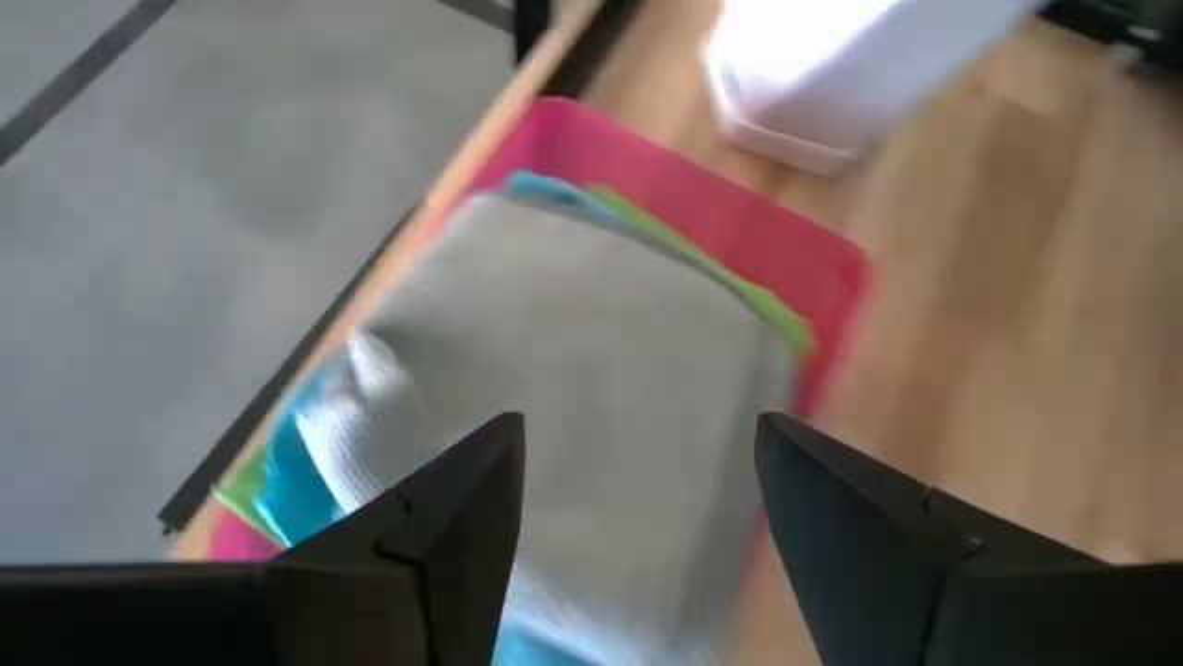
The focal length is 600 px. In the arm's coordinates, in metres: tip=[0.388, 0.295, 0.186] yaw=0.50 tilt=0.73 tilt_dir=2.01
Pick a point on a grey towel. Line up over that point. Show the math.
Grey towel: pixel (592, 387)
Where the gripper would land: (616, 499)
Error right in the picture ≈ -0.008 m
Error up in the picture ≈ 0.036 m
Picture right, in the arm's axes = (cos(yaw), sin(yaw)) = (cos(0.50), sin(0.50)) = (0.878, 0.479)
Picture up, in the arm's axes = (-sin(yaw), cos(yaw)) = (-0.479, 0.878)
Move = error right × picture right + error up × picture up = -0.008 × (0.878, 0.479) + 0.036 × (-0.479, 0.878) = (-0.024, 0.028) m
New position = tip + move = (0.388, 0.295) + (-0.024, 0.028) = (0.364, 0.323) m
Distance to move = √((-0.024)² + 0.028²) = 0.037 m
Lined up before moving (within 0.02 m)? 0.037 ≥ 0.02, so no
